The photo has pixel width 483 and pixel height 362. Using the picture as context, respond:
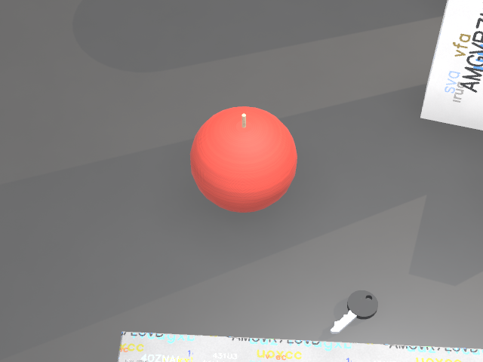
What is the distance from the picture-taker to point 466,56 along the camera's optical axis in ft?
1.880

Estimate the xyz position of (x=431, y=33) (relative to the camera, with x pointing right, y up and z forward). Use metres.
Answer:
(0.148, 0.115, 0.684)

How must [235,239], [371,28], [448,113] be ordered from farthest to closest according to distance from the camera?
[371,28] → [448,113] → [235,239]

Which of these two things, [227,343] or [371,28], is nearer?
[227,343]

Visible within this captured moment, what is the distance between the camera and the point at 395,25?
690 millimetres

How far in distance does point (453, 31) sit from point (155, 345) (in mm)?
280

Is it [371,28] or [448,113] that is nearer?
[448,113]

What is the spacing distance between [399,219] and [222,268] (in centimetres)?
12.2

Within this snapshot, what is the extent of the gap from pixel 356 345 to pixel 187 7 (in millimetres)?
358

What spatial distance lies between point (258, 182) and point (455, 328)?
146mm

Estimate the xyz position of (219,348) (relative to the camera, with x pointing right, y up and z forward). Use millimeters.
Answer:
(-11, -84, 438)

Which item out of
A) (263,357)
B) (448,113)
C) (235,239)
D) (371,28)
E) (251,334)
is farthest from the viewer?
(371,28)

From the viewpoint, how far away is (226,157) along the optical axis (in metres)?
0.530

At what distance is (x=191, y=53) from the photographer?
669mm

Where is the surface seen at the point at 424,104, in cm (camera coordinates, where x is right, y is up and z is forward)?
(12.9, 5.4, 61.6)

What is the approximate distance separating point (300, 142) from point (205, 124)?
8.8cm

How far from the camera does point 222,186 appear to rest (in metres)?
0.536

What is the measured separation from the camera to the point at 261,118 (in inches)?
21.42

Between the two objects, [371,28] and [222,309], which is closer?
[222,309]

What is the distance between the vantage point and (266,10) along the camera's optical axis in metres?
0.700

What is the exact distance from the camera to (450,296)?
0.536 m

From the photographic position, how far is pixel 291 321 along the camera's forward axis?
52.5 cm

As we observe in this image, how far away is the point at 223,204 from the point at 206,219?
0.027m
